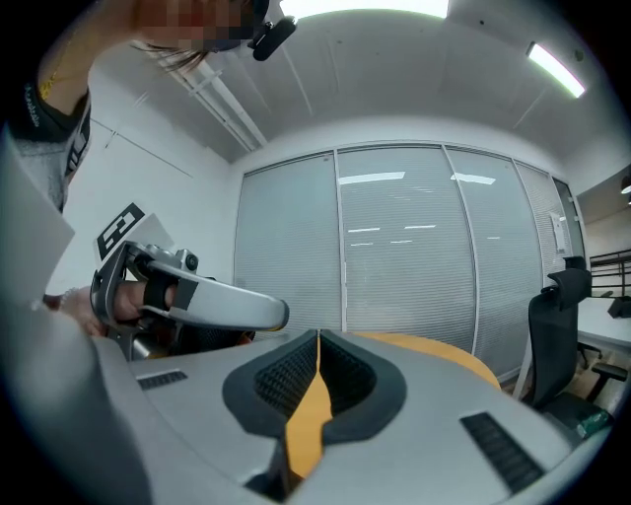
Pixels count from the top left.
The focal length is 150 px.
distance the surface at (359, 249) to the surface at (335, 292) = 37.8 cm
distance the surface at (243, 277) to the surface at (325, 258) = 82.4 cm
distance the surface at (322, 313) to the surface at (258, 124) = 247.2 cm
